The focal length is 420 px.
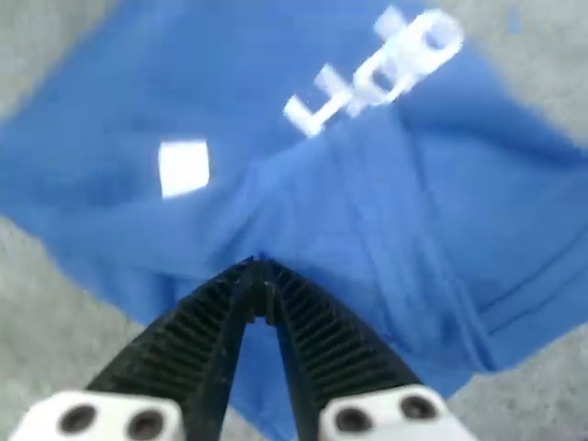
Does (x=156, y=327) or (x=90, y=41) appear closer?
(x=156, y=327)

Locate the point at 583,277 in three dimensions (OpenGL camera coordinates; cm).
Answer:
(10.6, -2.2, -15.0)

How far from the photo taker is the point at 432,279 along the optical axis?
0.15 m

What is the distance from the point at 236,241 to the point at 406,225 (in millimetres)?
61

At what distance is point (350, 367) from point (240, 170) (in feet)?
0.26

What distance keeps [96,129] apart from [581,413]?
9.90 inches

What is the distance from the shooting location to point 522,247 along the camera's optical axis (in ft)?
0.49

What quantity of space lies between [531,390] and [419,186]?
0.13m

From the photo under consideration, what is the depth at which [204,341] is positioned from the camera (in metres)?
0.10

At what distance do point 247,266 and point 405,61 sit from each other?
8.3 cm

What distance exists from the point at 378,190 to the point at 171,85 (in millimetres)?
78

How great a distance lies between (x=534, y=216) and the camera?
147 millimetres

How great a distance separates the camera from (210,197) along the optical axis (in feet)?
0.48

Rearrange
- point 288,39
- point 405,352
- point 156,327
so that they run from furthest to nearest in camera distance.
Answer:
point 405,352, point 288,39, point 156,327

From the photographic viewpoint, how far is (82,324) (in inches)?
7.19

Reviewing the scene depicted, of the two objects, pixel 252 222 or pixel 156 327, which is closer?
pixel 156 327

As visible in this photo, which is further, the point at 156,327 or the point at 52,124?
the point at 52,124

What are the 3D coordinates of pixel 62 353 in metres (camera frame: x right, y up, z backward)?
(-0.102, -0.062, -0.188)

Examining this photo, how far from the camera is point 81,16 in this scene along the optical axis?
0.452 ft

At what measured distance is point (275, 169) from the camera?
5.70 inches

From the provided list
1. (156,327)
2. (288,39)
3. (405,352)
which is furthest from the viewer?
(405,352)

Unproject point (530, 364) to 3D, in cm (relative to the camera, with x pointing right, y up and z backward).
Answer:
(11.0, -6.8, -19.1)

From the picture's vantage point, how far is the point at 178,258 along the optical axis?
5.99 inches
